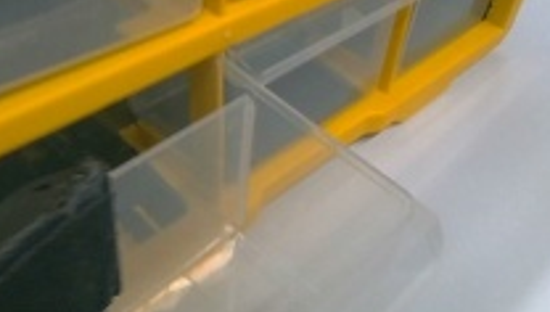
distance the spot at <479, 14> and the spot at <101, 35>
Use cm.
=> 28.5 centimetres
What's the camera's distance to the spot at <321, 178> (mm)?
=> 188 millimetres
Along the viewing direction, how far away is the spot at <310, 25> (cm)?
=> 21.7 centimetres
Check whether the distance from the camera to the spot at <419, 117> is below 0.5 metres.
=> Yep
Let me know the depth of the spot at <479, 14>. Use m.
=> 0.371 metres
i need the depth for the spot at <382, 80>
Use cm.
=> 31.4 centimetres
